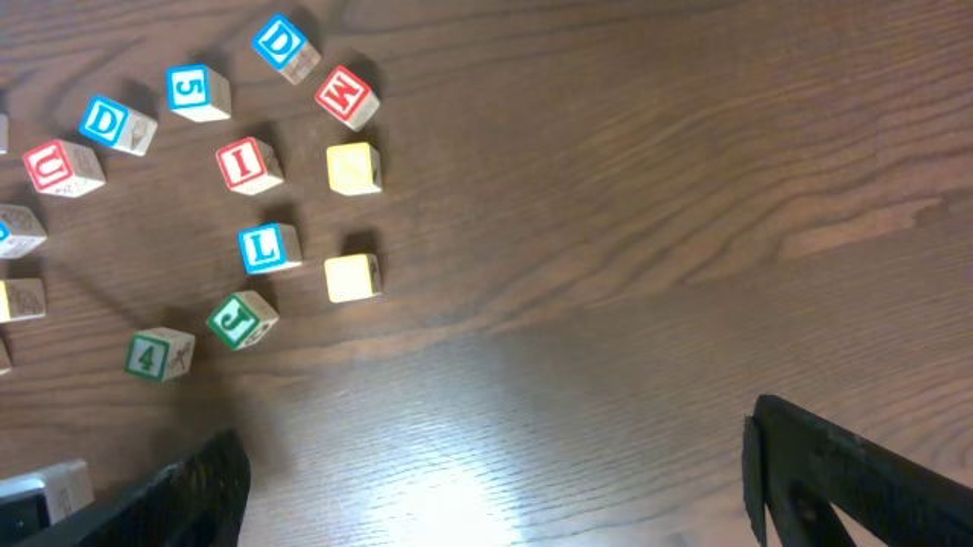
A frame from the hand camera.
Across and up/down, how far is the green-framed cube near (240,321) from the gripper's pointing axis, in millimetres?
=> 174 millimetres left / 107 millimetres down
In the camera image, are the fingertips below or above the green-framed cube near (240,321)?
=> Below
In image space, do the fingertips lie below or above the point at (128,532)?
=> Above
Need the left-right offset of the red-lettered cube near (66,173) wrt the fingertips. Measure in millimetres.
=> 303 millimetres left
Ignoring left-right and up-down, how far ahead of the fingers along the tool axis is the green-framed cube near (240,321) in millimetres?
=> Around 231 millimetres
